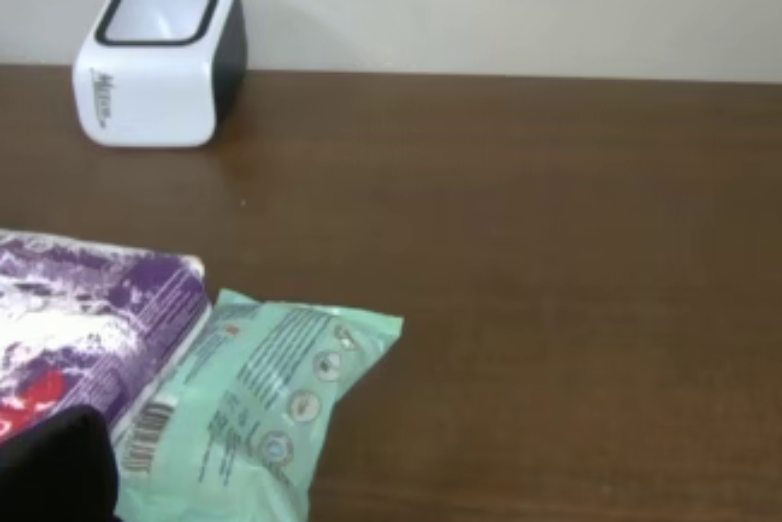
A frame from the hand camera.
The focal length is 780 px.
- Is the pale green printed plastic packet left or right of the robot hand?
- left
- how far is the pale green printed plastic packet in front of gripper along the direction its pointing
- 4.8 inches
